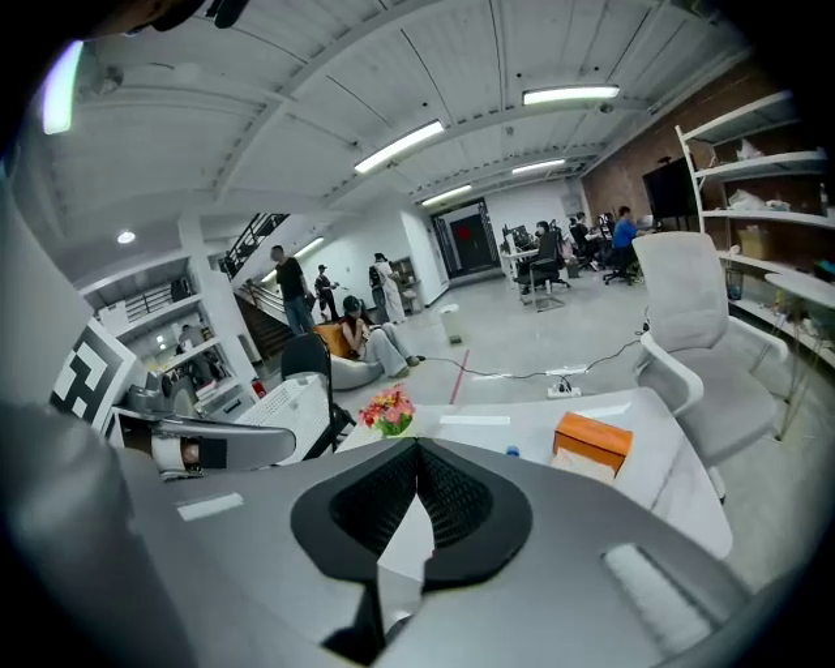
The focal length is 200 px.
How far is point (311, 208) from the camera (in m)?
2.85
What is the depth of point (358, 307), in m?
2.02
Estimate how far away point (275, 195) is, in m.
2.23
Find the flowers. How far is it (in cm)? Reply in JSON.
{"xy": [388, 411], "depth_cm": 45.5}
